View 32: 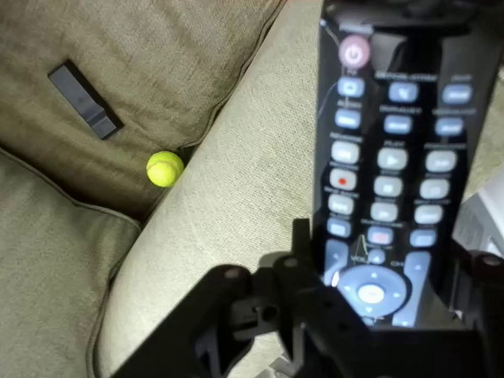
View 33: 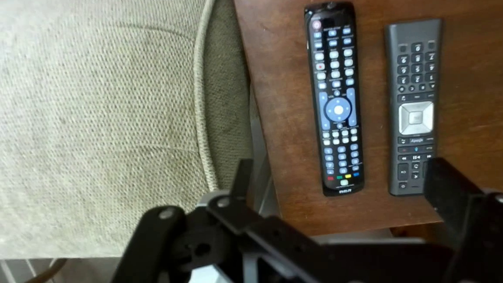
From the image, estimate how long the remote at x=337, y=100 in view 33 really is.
20.6 centimeters.

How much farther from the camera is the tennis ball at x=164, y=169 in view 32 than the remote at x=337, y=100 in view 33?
36.1 centimeters.

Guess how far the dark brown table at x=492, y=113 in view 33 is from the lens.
34.3 centimeters.

